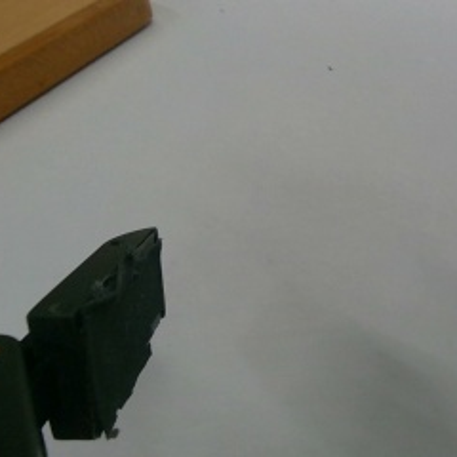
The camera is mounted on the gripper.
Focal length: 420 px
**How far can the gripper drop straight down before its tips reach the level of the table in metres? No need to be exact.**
I'd estimate 0.03 meters.

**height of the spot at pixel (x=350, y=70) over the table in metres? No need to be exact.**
Its height is 0.00 meters.

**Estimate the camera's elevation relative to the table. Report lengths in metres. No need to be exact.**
It's 0.13 meters up.

